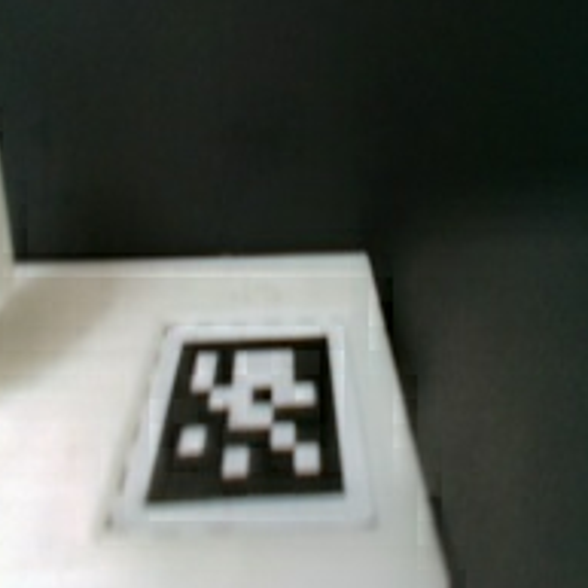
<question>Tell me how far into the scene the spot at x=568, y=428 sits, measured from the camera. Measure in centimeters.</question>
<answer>About 9.6 cm.</answer>
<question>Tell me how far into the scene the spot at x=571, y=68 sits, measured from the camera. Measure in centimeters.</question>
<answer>About 7.8 cm.</answer>
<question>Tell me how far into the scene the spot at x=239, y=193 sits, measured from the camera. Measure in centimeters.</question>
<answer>About 8.3 cm.</answer>
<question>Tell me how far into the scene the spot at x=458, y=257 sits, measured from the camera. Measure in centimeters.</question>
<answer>About 8.6 cm.</answer>
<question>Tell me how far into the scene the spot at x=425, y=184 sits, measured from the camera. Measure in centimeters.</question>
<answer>About 8.3 cm.</answer>
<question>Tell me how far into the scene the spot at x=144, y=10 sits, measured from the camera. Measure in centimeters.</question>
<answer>About 7.6 cm.</answer>
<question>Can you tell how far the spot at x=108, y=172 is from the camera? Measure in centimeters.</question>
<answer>Estimated at 8.2 cm.</answer>
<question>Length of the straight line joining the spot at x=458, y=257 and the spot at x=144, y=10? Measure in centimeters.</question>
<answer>Around 5.8 cm, point to point.</answer>
